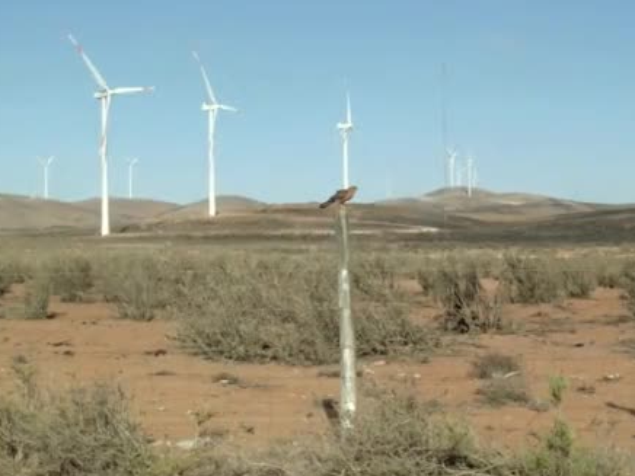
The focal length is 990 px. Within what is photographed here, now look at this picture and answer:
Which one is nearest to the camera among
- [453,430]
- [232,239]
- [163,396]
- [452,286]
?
[453,430]

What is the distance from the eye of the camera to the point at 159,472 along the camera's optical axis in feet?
23.1

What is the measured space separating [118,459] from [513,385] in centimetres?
558

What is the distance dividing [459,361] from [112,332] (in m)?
7.80

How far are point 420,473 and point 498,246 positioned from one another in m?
56.6

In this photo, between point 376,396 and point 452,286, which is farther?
point 452,286

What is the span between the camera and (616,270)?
99.3ft

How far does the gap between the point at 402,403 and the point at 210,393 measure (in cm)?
568

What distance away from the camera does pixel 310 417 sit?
1055 centimetres

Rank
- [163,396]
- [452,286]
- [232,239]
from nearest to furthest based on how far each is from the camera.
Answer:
[163,396] → [452,286] → [232,239]

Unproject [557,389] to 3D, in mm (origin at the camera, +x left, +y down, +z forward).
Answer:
(-1805, 1142, 7362)

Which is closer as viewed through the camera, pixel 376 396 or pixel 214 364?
pixel 376 396

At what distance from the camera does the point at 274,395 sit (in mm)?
12194

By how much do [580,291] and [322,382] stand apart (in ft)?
46.7

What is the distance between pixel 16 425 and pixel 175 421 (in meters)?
2.72

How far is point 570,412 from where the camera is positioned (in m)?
10.4

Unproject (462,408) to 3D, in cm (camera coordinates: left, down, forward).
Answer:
(-157, 185, 1066)

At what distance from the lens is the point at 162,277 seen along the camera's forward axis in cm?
2478

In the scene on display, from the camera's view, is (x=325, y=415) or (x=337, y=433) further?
(x=325, y=415)

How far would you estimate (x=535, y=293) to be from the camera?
78.6 feet

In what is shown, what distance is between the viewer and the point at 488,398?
11.1 meters

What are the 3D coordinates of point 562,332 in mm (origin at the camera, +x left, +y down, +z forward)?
(-4605, 1778, 18333)

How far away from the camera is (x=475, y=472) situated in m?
6.55
